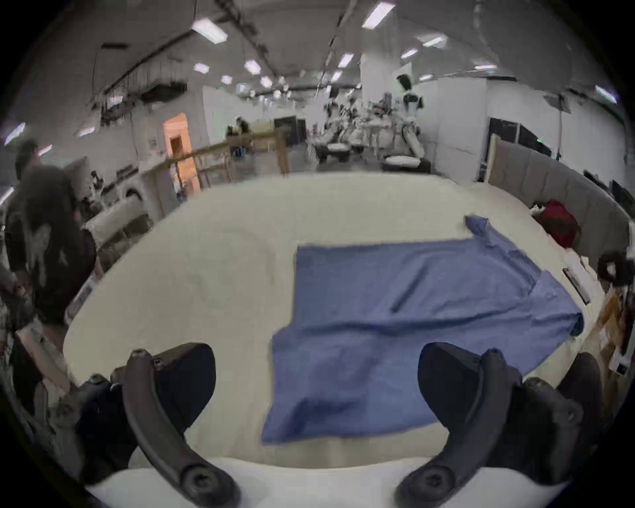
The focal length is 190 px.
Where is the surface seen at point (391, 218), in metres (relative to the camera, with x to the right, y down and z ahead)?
(0.219, -0.109, 0.523)

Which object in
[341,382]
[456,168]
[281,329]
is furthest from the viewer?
[456,168]

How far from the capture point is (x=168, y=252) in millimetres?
473

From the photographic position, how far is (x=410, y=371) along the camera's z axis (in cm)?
18.7

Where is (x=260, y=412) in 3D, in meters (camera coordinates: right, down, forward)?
(-0.068, 0.187, 0.164)

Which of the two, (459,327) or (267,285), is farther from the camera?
(267,285)

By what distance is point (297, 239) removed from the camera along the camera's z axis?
0.462m

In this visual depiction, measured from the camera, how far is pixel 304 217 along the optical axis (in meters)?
0.559

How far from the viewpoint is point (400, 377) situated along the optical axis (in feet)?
0.601

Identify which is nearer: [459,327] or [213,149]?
[459,327]

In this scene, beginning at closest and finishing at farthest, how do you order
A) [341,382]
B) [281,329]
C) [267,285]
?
1. [341,382]
2. [281,329]
3. [267,285]

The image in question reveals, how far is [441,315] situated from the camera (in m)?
0.249

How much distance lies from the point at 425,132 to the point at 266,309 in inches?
155.31

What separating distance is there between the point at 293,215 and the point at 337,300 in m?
0.357

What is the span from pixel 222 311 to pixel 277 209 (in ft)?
1.380

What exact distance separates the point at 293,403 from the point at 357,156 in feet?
15.528

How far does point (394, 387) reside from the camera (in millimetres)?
175

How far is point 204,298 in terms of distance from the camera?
1.040ft

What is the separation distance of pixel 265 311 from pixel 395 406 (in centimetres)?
23.5

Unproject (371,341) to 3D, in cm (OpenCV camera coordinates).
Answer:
(7.2, 11.8, 23.1)

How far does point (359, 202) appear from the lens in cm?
63.2

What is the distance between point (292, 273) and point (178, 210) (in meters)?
0.874

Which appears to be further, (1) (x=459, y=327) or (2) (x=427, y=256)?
(2) (x=427, y=256)
